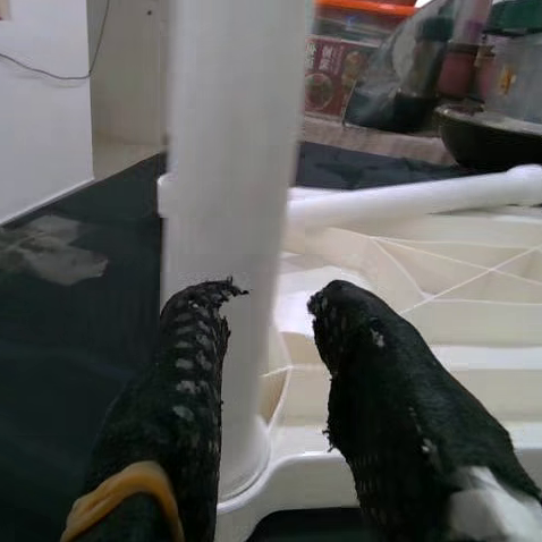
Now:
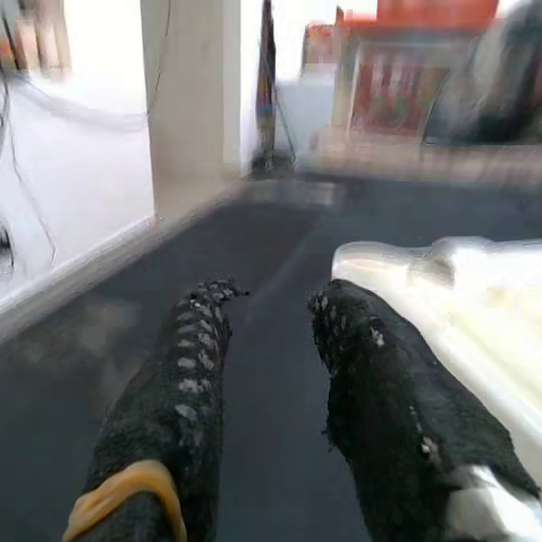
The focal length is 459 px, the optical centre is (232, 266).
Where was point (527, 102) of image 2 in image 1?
[432, 95]
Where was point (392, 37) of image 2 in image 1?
[323, 21]
